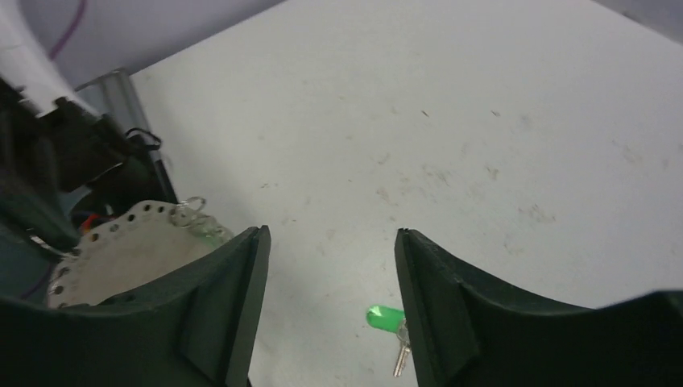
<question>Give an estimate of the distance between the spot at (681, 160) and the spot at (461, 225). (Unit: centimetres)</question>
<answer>26.5 centimeters</answer>
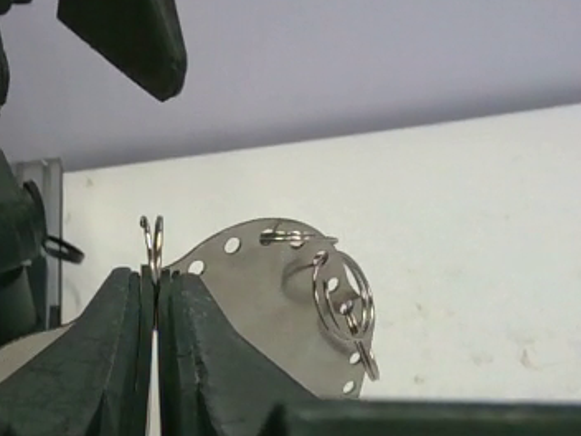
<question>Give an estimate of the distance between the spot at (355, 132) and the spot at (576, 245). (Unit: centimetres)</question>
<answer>28.4 centimeters</answer>
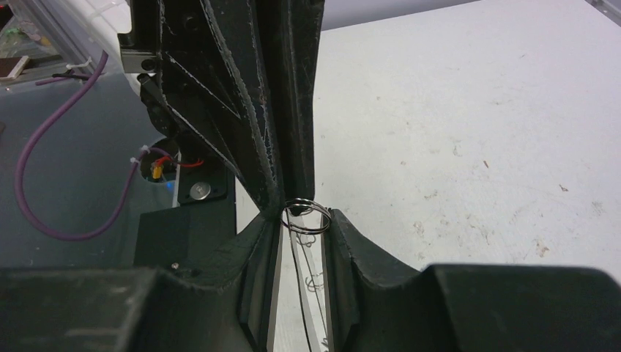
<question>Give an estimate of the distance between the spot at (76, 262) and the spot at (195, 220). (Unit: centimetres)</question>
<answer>16.1 centimeters</answer>
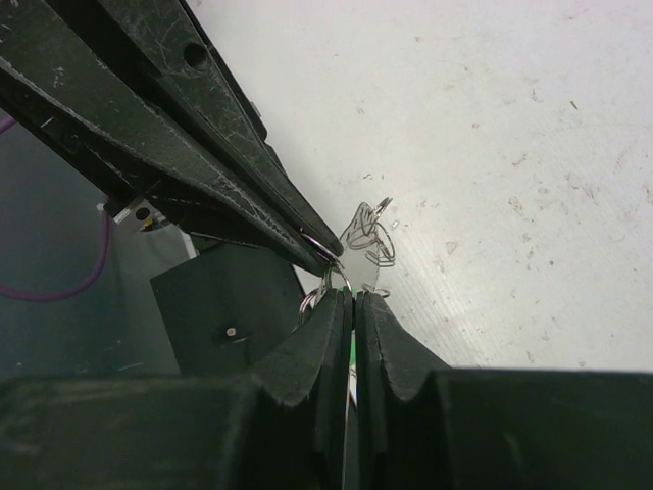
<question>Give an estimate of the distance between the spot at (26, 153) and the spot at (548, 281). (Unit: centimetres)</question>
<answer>58.5 centimeters</answer>
